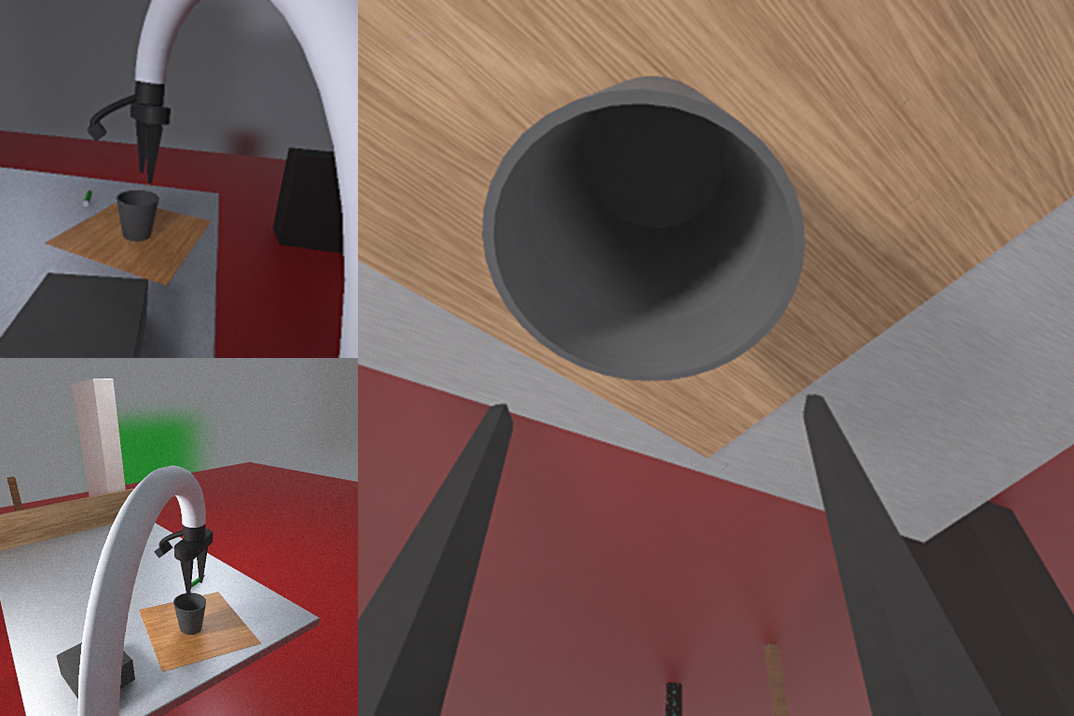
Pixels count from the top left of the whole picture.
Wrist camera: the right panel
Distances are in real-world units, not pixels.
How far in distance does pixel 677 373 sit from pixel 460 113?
13.7cm

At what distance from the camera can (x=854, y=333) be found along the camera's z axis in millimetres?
278

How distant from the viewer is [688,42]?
184 mm

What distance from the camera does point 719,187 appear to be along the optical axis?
0.214m

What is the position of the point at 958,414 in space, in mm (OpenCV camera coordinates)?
(153, 36, 327)

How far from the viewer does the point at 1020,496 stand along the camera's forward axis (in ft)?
5.433

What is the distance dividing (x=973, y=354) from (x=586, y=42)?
25.2 centimetres

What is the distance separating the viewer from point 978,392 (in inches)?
12.41

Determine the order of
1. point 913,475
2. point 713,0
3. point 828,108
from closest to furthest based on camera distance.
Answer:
1. point 713,0
2. point 828,108
3. point 913,475

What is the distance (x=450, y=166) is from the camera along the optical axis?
0.673ft

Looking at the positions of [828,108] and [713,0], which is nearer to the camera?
[713,0]

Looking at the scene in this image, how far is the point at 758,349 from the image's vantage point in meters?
0.281

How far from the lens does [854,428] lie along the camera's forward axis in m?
0.330

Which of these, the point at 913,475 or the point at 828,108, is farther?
the point at 913,475

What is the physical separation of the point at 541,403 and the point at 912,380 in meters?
0.222

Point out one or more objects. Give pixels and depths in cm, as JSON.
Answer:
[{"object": "cup", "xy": [644, 233], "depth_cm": 22.2}]

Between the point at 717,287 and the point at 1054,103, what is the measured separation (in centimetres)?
15.6

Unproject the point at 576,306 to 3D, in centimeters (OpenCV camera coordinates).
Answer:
(-4.9, -1.8, 17.5)
